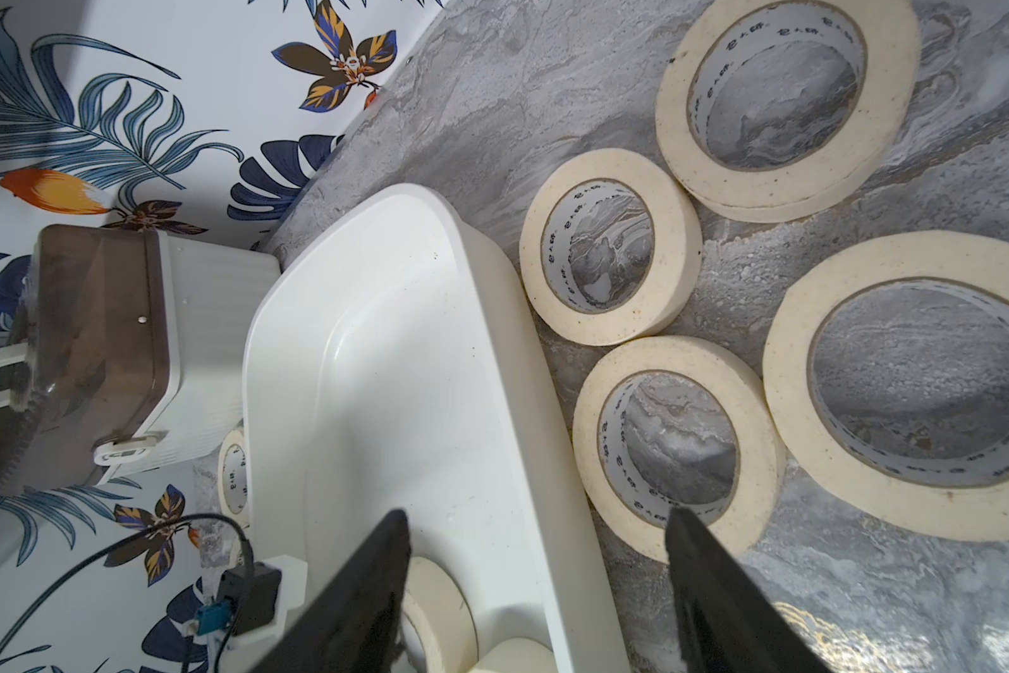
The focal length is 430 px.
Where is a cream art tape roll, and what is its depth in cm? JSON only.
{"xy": [824, 2], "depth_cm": 20.3}
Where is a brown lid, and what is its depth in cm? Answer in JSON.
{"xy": [91, 379], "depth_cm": 40.8}
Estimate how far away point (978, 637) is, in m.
0.19
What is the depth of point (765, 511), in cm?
20.4
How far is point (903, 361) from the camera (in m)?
0.21
